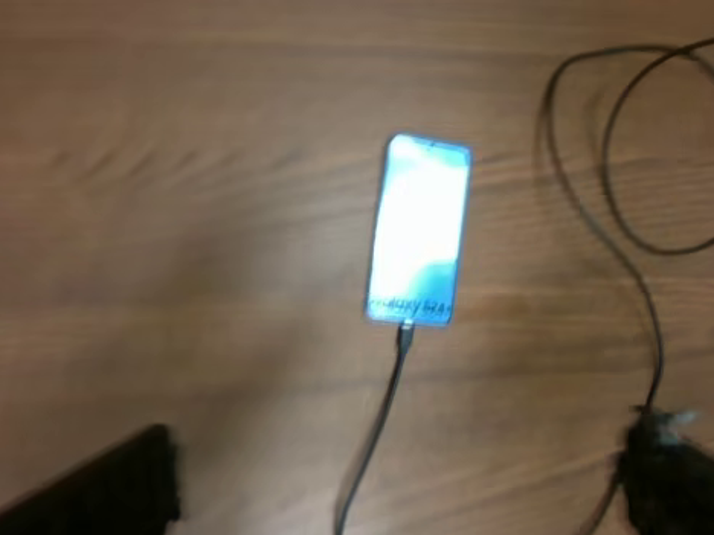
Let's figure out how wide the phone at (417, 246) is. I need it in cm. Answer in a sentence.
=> For the phone at (417, 246), the width is 7.5 centimetres.
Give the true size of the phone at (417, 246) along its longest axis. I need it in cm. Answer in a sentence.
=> End to end, the phone at (417, 246) spans about 15.7 centimetres.
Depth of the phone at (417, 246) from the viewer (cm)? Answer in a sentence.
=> The camera depth at the phone at (417, 246) is 42.5 centimetres.
